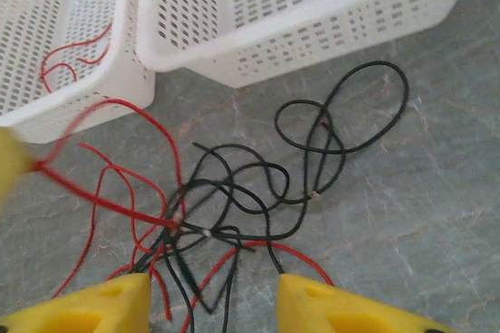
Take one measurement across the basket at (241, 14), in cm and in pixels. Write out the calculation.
Real span ~ 23.9 cm
Opposite edges: (139, 15), (446, 15)
Apparent span = 446 - 139 = 307 px
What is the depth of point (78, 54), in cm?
51.5
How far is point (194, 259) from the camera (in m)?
0.314
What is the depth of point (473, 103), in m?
0.251
